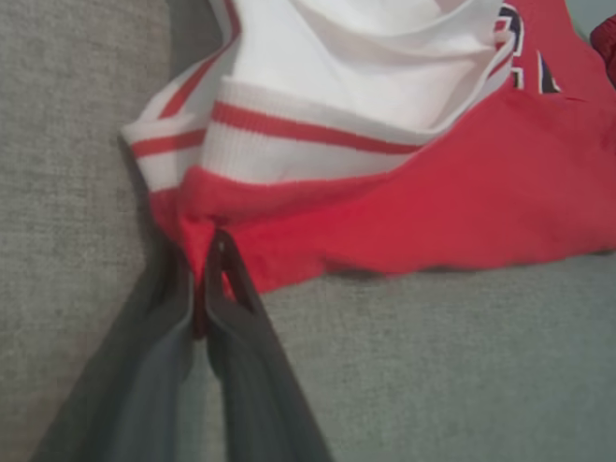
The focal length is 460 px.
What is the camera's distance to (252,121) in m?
0.086

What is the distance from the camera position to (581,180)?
0.832 ft

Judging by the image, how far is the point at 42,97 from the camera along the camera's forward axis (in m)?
0.085

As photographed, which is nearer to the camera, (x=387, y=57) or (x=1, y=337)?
(x=1, y=337)

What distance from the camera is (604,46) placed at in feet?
1.552

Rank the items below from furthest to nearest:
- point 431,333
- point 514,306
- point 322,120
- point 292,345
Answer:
point 514,306
point 431,333
point 292,345
point 322,120

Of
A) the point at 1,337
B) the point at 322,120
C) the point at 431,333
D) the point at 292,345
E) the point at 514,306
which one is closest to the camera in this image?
the point at 1,337

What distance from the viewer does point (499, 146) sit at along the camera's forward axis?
206 millimetres

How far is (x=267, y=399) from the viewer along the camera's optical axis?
6.5 centimetres

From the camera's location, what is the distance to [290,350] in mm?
115

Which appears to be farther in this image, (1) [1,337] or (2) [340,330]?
(2) [340,330]

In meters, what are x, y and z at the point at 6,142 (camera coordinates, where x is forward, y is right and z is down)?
(0.078, -0.058, -0.017)

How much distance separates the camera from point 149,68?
10.6 centimetres

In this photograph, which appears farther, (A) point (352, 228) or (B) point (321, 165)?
(A) point (352, 228)

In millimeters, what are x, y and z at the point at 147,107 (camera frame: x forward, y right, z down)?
(99, -36, -28)

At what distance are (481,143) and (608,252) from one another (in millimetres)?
128

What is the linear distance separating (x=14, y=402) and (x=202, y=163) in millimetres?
55

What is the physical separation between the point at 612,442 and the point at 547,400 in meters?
0.071

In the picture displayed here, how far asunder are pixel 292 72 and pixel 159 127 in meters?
0.031

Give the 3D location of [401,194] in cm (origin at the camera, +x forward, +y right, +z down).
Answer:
(15.1, 2.8, -1.2)

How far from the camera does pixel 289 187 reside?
0.328 feet

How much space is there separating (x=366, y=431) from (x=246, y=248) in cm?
6.2

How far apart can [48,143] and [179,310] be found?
0.044m
